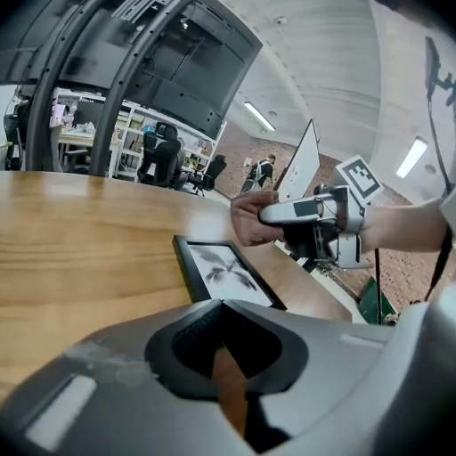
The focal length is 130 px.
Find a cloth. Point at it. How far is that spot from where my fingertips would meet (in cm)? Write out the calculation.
Where the fingertips would meet: at (225, 293), depth: about 11.0 cm
Cloth: at (249, 221), depth: about 18.9 cm
Forward = object depth - fingertip depth = 18.9 - 11.0 = 7.9 cm
Right of the fingertips: about 4.0 cm
Down from the fingertips: about -6.9 cm
Distance = sqrt(forward^2 + right^2 + down^2) = sqrt(7.9^2 + 4.0^2 + (-6.9)^2) = 11.2 cm
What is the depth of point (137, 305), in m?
0.101
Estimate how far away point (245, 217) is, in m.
0.191
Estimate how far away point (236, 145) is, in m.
4.203
